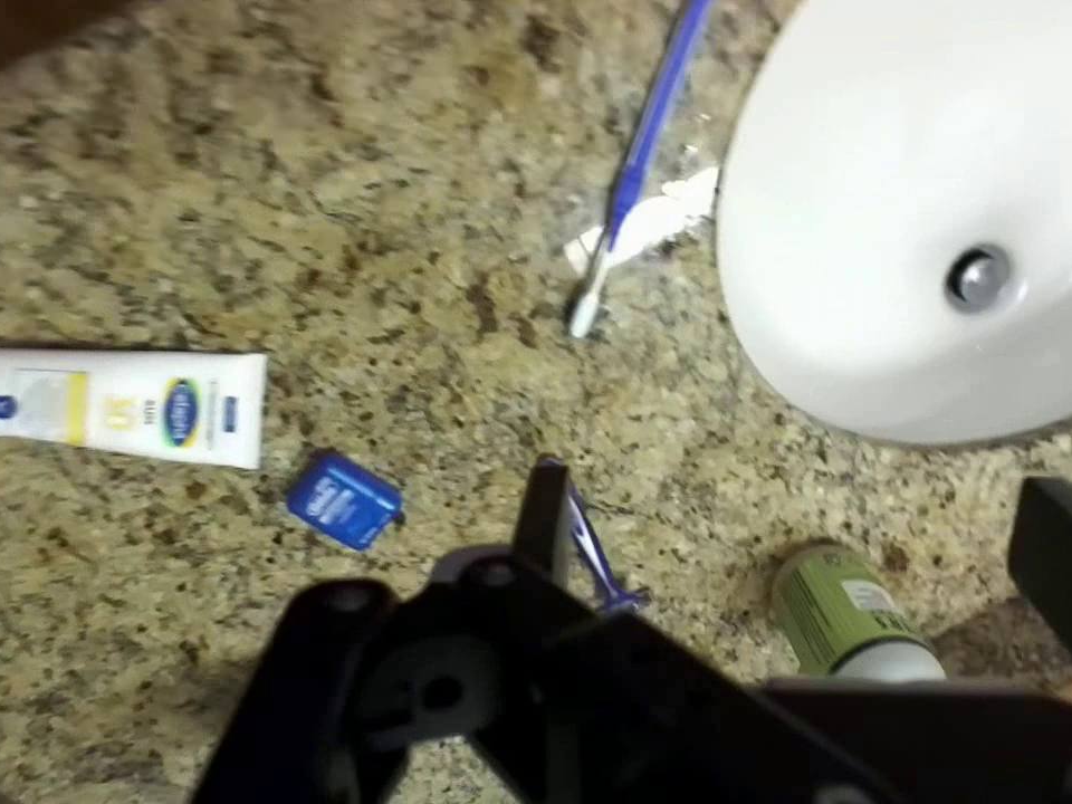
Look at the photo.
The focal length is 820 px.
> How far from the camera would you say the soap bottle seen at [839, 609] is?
It's roughly 18.7 inches from the lens.
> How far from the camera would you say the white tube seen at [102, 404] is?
It's roughly 15.9 inches from the lens.
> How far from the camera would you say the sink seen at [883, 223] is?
It's roughly 18.4 inches from the lens.
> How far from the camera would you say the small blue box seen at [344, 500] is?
It's roughly 17.8 inches from the lens.
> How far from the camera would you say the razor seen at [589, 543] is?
It's roughly 19.8 inches from the lens.
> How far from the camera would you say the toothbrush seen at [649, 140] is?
It's roughly 16.2 inches from the lens.
